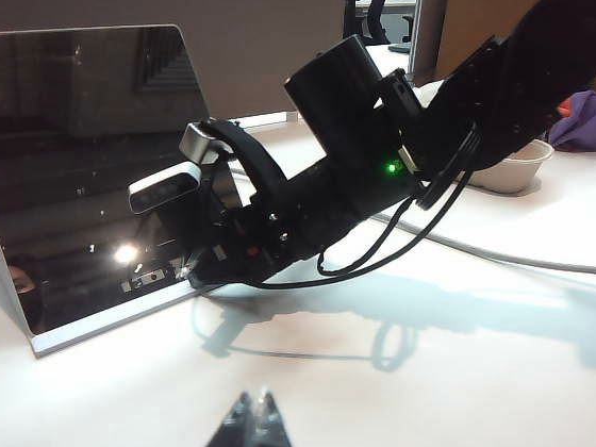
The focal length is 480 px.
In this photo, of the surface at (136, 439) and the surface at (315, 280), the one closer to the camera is the surface at (136, 439).
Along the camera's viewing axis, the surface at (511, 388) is 317 mm out.
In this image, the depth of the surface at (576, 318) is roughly 384 mm.
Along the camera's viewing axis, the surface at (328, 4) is 809 mm out.
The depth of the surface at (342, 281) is 425 mm.
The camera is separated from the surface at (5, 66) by 362 mm.
